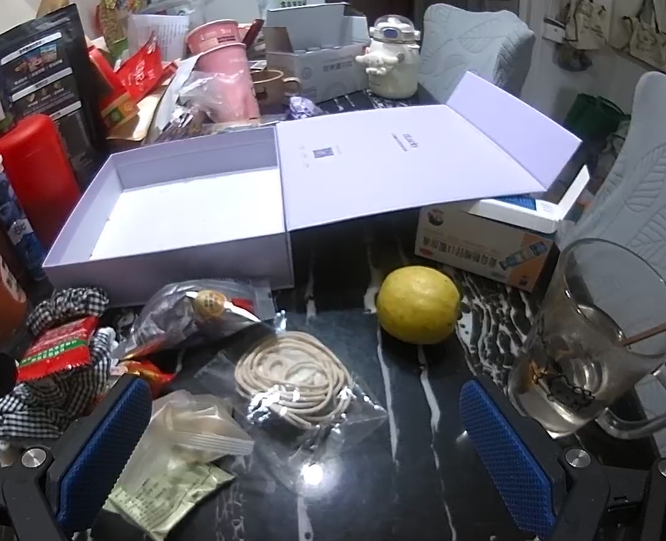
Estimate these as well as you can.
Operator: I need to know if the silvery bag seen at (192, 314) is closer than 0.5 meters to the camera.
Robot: Yes
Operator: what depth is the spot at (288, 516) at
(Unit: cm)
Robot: Approximately 18.2 centimeters
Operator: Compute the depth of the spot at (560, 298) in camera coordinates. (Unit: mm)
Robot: Approximately 164 millimeters
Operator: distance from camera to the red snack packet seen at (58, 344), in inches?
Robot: Approximately 7.4 inches
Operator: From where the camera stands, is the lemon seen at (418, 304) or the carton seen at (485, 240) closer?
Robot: The lemon
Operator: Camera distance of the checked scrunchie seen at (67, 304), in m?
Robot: Approximately 0.252 meters
